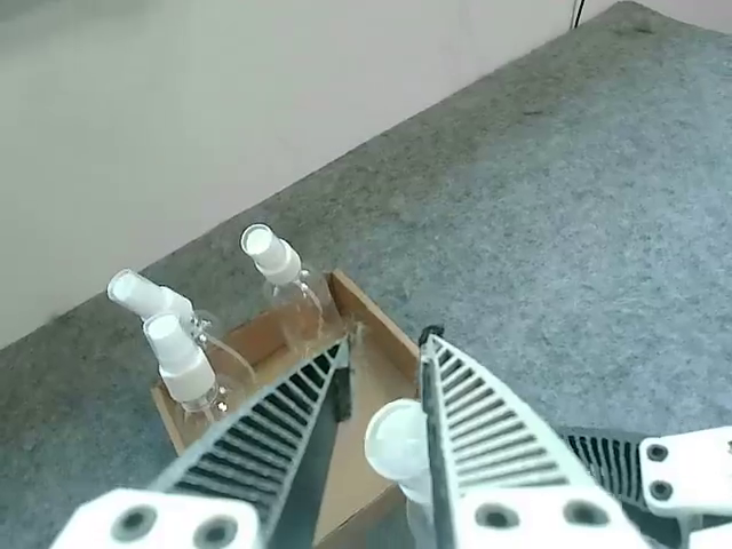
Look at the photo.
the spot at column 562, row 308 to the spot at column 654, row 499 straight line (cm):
25
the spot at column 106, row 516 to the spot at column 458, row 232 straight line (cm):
40
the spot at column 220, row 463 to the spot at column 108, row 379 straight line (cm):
37
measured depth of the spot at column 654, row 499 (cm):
14
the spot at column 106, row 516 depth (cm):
7
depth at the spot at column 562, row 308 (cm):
38
